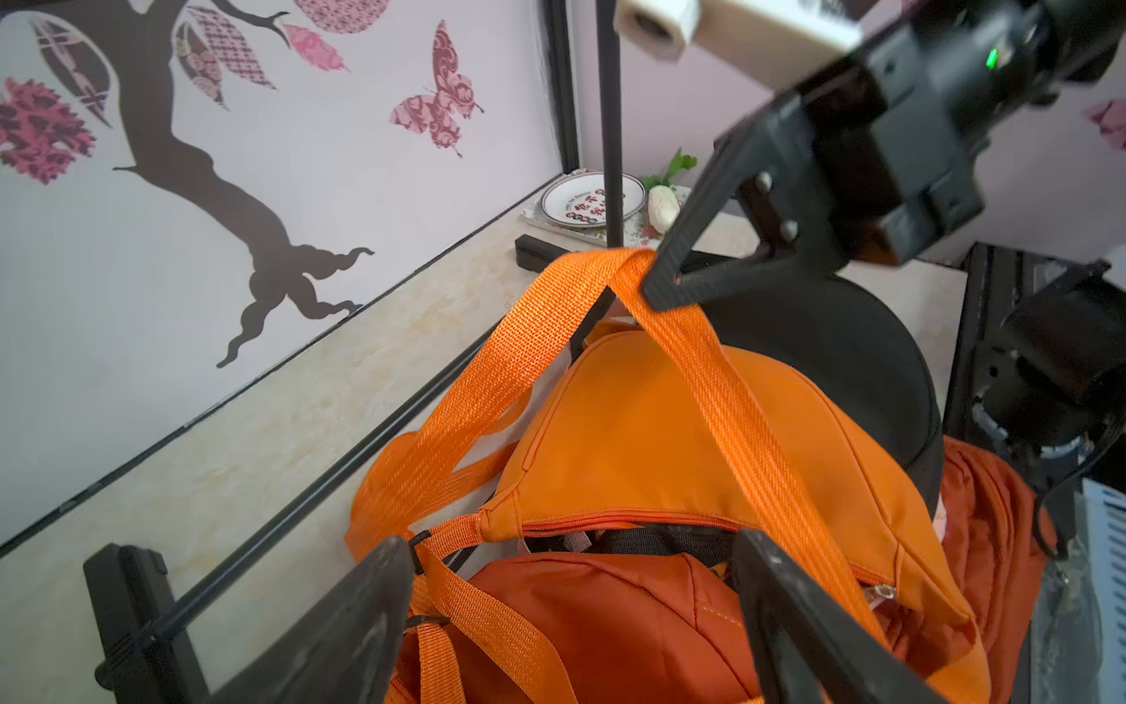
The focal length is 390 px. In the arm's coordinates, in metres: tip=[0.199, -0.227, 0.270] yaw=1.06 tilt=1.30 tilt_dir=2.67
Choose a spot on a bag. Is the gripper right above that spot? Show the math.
Bag: pixel (709, 404)
Going straight down, the gripper lands at: (615, 686)
Offset right in the picture ≈ 0.061 m
Offset up in the picture ≈ 0.083 m
Picture right, in the arm's axes = (cos(yaw), sin(yaw)) = (cos(1.06), sin(1.06)) = (0.489, 0.872)
Picture up, in the arm's axes = (-sin(yaw), cos(yaw)) = (-0.872, 0.489)
Move = offset right · picture right + offset up · picture up = 0.061 · (0.489, 0.872) + 0.083 · (-0.872, 0.489) = (-0.043, 0.094) m
Target = tip + move = (0.199, -0.227) + (-0.043, 0.094) = (0.156, -0.133) m
Length of the move = √((-0.043)² + 0.094²) = 0.103 m
Lined up (within 0.02 m)? 0.103 ≥ 0.02, so no
